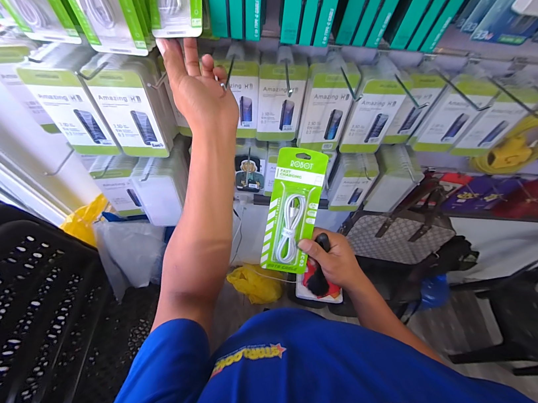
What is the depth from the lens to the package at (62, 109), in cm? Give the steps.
Edge pixels: (17, 67), (120, 153)
True size across the line of sight ~ 24.1 cm
Size in the image = sqrt((120 - 17)**2 + (153 - 67)**2) = 134 px
Focal length ~ 230 px
Depth = focal length * true size / size in the image = 230 * 24.1 / 134 = 41.4 cm
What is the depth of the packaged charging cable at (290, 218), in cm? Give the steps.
Edge pixels: (304, 148), (282, 271)
True size across the line of sight ~ 20.2 cm
Size in the image = sqrt((304 - 282)**2 + (271 - 148)**2) = 125 px
Depth = focal length * true size / size in the image = 230 * 20.2 / 125 = 37.2 cm
